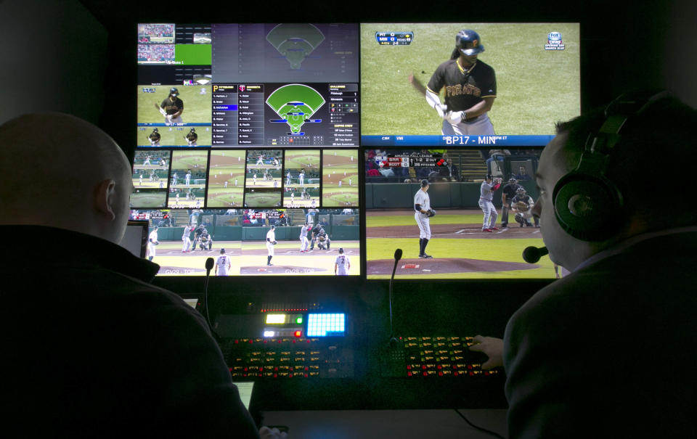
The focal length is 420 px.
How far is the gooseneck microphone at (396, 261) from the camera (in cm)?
168.8
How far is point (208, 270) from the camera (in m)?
1.694
